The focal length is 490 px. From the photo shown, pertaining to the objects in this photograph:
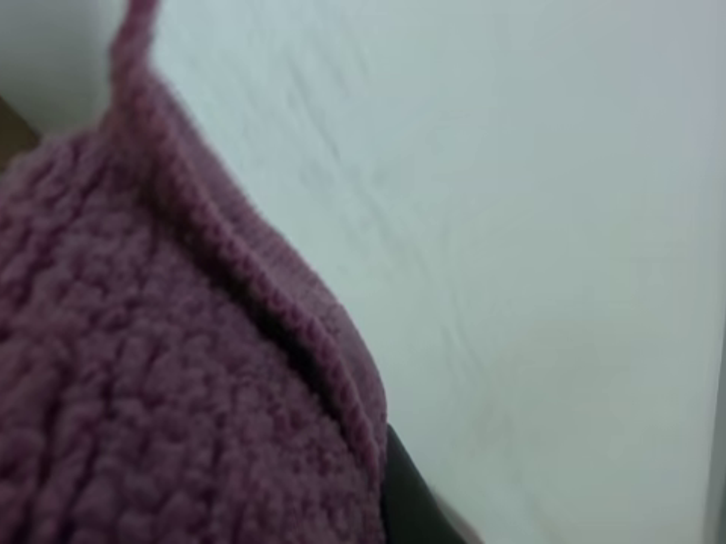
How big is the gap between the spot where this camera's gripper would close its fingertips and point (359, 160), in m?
0.24

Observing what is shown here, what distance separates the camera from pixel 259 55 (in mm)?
268

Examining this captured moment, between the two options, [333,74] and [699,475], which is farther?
[699,475]

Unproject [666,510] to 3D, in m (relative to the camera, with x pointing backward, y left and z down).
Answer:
(-0.763, -0.464, 0.366)

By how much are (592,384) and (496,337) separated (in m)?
0.13

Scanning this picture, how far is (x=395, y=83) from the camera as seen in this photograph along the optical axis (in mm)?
269

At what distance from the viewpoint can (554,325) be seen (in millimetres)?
436

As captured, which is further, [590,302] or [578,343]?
[578,343]

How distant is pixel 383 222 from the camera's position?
1.172ft

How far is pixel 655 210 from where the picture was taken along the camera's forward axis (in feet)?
1.07

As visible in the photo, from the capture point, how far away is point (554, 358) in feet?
1.56

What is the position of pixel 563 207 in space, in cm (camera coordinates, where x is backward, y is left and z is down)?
(-33.1, -13.2, -4.3)

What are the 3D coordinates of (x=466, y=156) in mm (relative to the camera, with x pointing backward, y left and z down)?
(-304, -63, -71)

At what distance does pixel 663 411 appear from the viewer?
53.1cm

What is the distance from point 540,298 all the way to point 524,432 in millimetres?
270

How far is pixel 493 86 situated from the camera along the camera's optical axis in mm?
265

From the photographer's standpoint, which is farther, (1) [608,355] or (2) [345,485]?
(1) [608,355]

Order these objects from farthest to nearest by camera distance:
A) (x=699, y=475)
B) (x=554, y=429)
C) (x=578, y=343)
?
(x=699, y=475)
(x=554, y=429)
(x=578, y=343)

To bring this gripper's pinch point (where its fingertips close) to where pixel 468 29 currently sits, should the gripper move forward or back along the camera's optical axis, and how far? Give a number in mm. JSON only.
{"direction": "forward", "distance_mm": 148}

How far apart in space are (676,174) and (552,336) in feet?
0.62

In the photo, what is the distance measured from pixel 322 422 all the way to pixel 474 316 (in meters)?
0.38

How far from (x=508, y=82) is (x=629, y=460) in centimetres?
57.1

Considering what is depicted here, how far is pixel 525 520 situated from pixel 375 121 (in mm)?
854

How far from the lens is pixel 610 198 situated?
12.67 inches

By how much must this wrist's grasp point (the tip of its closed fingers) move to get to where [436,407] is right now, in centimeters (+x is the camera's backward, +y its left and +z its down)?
(-48.0, -8.9, 12.4)

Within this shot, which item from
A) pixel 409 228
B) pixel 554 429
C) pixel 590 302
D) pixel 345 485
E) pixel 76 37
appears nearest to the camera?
pixel 345 485

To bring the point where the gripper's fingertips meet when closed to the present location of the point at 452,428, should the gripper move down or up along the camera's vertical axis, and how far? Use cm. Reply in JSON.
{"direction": "down", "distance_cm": 16.1}
